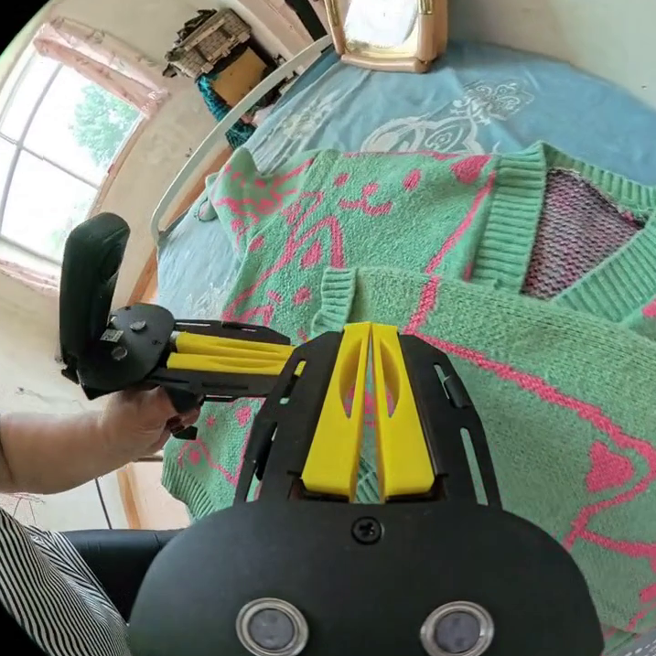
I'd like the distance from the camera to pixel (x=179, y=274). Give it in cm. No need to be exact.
55
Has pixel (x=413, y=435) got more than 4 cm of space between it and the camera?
yes
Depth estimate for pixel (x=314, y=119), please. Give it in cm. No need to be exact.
41
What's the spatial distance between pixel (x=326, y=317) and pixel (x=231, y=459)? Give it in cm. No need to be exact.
23
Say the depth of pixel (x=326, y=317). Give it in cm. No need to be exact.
22
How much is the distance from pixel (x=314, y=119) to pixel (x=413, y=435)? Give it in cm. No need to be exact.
56
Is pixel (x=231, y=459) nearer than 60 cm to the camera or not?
yes
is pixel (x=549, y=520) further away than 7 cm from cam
yes
